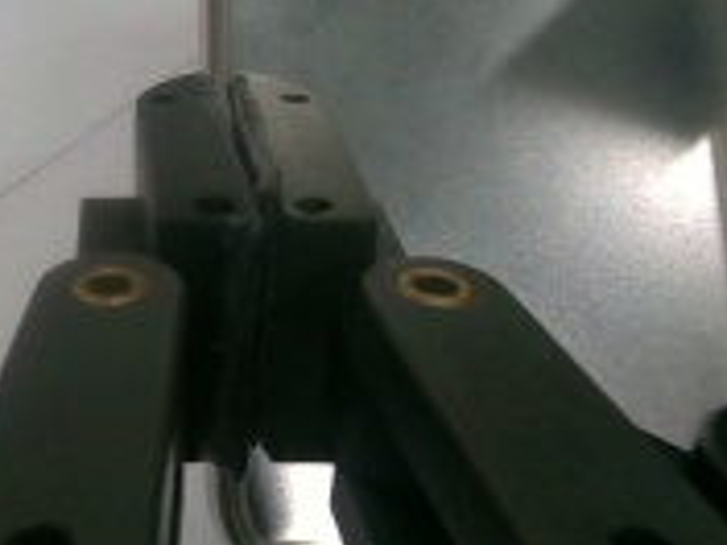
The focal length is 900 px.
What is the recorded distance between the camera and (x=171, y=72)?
235mm

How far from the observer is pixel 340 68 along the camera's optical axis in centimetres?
11.4

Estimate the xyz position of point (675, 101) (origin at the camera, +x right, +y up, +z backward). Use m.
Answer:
(0.038, 0.022, -0.123)

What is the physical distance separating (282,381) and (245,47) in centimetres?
4.9

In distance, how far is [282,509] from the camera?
10.5 centimetres

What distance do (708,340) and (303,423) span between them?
0.056 metres

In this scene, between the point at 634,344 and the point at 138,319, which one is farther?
the point at 634,344

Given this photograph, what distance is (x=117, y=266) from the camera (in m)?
0.075

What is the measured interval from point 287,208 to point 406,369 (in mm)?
19

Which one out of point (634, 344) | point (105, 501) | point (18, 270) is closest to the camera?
point (105, 501)

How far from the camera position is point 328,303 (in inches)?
3.16

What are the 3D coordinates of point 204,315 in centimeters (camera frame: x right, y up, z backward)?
(-1.5, -0.4, -8.2)

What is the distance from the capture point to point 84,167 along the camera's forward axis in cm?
21.1

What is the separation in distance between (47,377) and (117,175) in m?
0.160

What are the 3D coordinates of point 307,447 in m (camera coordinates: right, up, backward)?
(-0.006, -0.016, -0.085)

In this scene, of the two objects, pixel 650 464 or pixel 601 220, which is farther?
pixel 601 220

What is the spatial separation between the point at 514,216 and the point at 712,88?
0.032 metres

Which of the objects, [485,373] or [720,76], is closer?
[485,373]

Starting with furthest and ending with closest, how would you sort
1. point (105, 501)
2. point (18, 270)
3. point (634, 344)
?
point (18, 270)
point (634, 344)
point (105, 501)

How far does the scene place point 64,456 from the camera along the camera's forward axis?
0.175 feet

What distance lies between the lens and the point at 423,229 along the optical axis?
11.2 centimetres

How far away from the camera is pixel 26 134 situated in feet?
0.691
